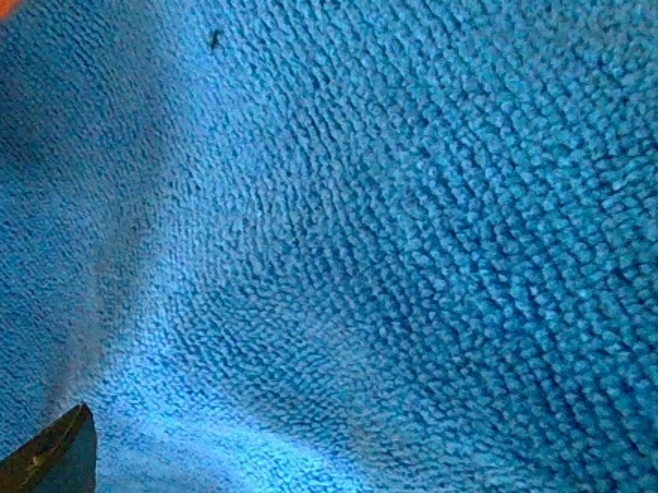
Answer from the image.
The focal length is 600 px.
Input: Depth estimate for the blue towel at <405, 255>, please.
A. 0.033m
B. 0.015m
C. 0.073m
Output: C. 0.073m
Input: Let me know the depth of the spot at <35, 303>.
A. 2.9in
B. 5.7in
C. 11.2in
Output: B. 5.7in
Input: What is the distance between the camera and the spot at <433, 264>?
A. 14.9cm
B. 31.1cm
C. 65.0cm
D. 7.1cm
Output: D. 7.1cm
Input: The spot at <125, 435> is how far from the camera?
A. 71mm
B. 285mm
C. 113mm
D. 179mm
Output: C. 113mm
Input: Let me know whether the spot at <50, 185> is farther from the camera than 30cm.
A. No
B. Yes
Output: A. No
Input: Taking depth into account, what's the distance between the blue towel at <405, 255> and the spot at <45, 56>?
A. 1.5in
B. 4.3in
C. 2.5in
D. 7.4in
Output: B. 4.3in
